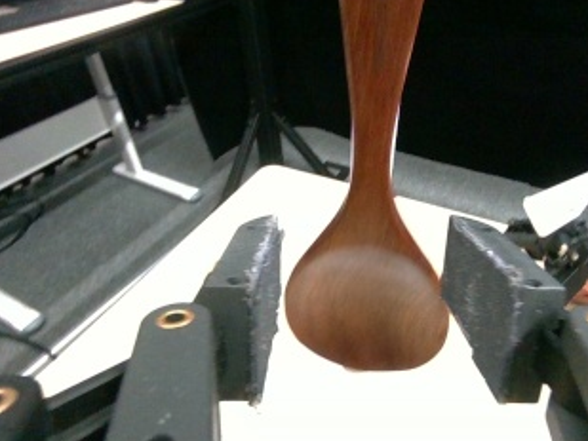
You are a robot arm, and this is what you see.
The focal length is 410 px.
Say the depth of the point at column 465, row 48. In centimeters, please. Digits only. 128.8
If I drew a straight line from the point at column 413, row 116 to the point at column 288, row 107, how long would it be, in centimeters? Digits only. 56.8
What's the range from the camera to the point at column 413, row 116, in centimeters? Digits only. 152.9
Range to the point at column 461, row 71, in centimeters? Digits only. 133.5
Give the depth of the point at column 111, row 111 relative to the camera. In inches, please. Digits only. 68.1
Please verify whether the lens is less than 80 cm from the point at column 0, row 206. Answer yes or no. no
